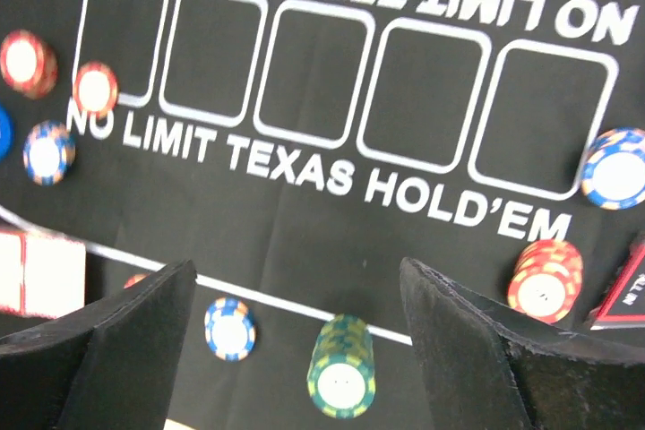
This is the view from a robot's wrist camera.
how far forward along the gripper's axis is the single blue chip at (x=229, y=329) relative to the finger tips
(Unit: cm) approximately 6.3 centimetres
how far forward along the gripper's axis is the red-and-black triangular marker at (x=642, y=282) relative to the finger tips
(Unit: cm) approximately 5.9 centimetres
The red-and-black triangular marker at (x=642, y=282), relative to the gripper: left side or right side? right
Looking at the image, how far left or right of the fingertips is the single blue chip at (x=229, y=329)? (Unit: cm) left 5.3 centimetres
